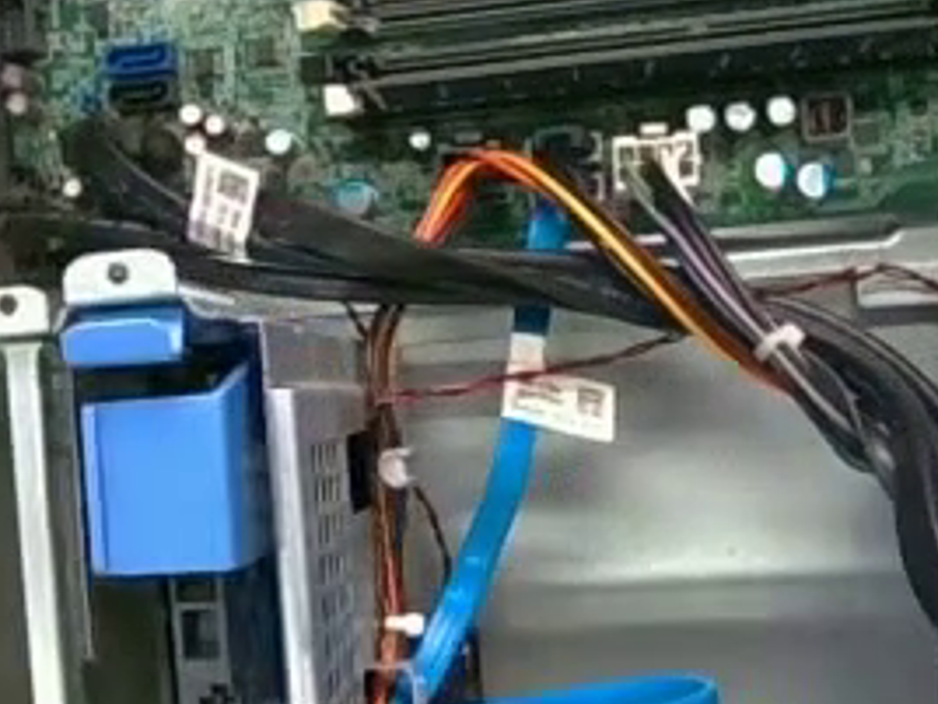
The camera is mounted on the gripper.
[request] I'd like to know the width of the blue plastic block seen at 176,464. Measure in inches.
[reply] I'd put it at 1.1 inches.
